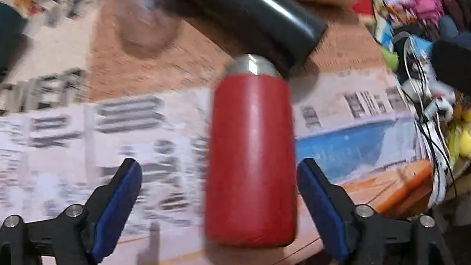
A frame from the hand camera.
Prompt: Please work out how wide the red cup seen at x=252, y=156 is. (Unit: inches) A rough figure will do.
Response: Around 2 in

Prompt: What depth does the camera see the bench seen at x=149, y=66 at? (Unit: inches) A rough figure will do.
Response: Around 9 in

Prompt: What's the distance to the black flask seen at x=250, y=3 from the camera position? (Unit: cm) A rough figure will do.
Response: Around 21 cm

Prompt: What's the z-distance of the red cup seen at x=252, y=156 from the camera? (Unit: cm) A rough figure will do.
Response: Around 13 cm

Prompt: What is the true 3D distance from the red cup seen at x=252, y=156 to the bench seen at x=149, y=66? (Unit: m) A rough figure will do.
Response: Around 0.14 m

